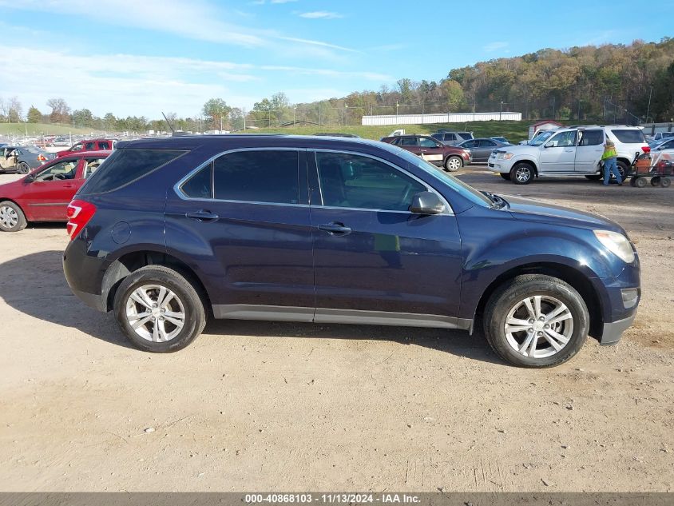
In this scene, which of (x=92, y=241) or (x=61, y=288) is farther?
(x=61, y=288)

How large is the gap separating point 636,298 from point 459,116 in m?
77.3

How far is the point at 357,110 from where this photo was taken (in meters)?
79.1

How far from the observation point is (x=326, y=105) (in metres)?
70.4

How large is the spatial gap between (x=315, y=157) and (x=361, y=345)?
5.61ft

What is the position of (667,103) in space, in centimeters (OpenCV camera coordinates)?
(4367, -1976, 6835)

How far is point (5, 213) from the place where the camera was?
10346 mm

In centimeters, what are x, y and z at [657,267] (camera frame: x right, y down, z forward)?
(440, 20, 710)

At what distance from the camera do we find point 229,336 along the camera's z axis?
4.87 metres

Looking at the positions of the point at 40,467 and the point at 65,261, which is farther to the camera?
the point at 65,261

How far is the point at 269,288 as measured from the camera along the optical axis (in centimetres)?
431

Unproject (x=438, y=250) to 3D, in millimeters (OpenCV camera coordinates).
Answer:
(794, -19, 4028)

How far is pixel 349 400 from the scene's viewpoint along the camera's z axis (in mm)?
3727

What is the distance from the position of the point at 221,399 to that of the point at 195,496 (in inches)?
40.4

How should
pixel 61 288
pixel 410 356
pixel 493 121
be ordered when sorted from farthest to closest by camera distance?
pixel 493 121 > pixel 61 288 > pixel 410 356

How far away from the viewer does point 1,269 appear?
734 cm

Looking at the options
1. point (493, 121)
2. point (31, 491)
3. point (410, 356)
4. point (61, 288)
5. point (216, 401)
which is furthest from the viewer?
point (493, 121)

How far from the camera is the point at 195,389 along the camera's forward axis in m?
3.90

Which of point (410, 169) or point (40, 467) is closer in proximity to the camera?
point (40, 467)

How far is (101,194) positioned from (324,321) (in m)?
2.26

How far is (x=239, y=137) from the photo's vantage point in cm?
452

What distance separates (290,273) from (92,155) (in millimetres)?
8197

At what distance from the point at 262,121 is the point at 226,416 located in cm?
5504
